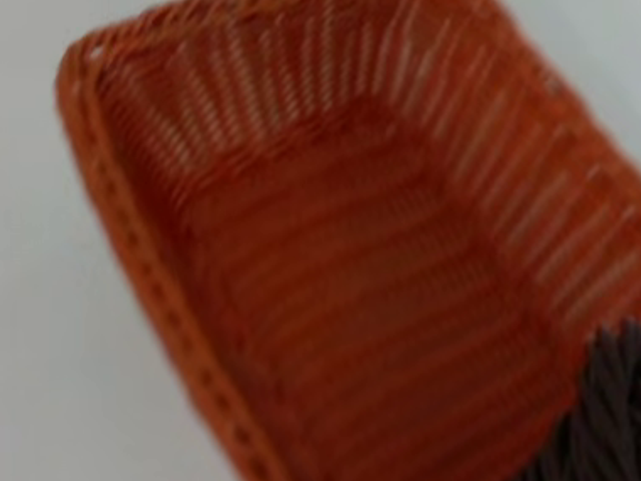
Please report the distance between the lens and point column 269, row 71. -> 18.6 inches
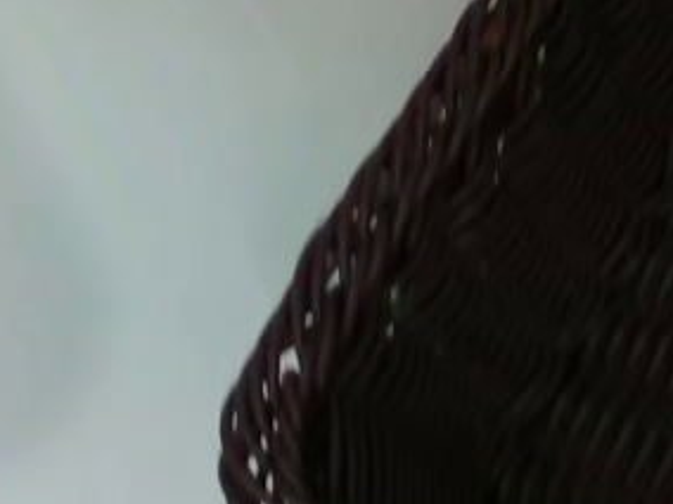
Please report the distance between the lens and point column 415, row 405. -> 12.8 inches
